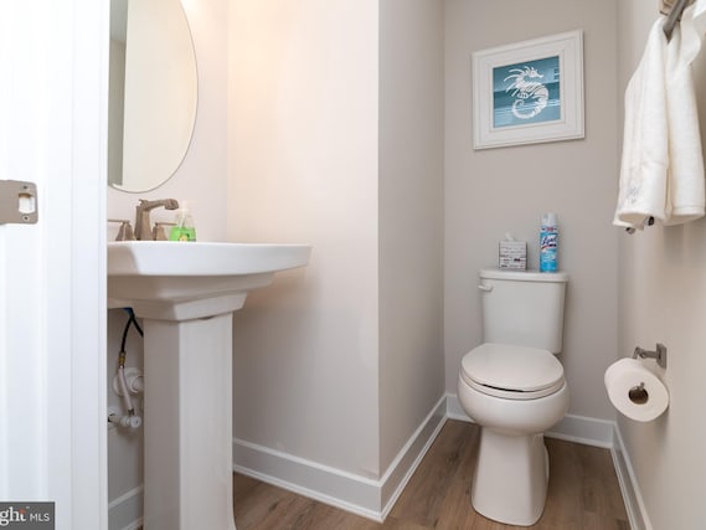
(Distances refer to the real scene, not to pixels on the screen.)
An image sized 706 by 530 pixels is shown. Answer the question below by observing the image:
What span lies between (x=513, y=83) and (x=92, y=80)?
5.73ft

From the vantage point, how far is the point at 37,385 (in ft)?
1.65

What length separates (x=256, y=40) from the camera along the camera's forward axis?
56.3 inches

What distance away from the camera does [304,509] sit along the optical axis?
4.07 feet

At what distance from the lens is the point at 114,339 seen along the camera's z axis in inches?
44.9

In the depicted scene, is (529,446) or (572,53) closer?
(529,446)

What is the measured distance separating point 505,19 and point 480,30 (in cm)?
12

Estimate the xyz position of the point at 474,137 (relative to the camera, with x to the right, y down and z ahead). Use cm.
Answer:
(61, -64, 180)

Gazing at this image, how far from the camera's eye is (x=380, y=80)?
1.18m

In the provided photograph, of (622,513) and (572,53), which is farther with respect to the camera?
(572,53)

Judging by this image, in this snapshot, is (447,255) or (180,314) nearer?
(180,314)

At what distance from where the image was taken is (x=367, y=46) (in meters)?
1.18

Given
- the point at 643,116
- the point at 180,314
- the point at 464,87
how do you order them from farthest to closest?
1. the point at 464,87
2. the point at 180,314
3. the point at 643,116

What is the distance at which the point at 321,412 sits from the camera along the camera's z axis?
1288 mm

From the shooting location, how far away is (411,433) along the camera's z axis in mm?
1463

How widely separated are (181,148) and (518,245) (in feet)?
4.81

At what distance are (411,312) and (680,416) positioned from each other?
0.87 meters

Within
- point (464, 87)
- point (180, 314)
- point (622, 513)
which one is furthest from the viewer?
point (464, 87)

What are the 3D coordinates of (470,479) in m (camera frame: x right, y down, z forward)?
(0.45, 0.82, 1.37)

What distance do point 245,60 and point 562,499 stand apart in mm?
2020

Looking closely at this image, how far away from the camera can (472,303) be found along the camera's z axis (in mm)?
1823

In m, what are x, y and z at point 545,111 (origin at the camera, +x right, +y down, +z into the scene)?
(0.90, -0.72, 1.66)

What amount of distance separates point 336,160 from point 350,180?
90 mm
